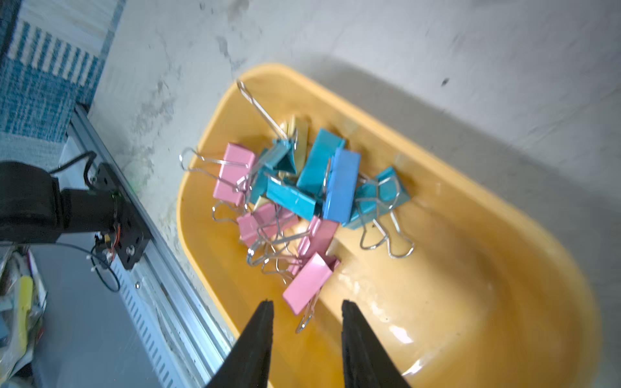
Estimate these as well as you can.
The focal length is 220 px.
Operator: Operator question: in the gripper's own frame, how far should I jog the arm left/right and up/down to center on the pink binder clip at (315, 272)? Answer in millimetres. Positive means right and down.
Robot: 6, 46
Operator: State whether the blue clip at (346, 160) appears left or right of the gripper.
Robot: right
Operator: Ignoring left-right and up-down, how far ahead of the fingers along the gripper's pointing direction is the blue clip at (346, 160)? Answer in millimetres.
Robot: 91
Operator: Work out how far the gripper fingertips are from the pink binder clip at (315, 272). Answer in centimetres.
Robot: 8.3
